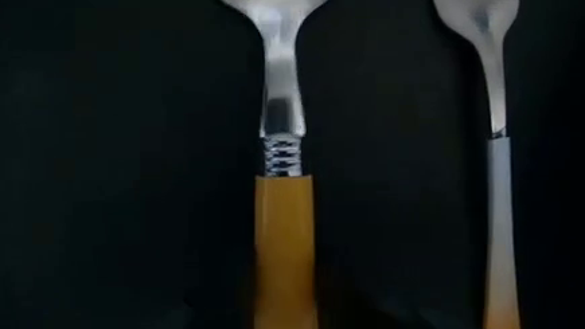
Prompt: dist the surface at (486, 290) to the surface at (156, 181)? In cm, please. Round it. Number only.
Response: 10

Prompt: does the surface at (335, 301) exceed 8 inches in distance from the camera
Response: No

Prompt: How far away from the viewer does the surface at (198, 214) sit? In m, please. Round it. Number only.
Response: 0.12

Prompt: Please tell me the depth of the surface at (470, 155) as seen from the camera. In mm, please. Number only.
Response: 124

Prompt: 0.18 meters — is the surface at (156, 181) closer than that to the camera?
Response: Yes

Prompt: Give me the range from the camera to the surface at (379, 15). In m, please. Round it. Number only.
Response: 0.11

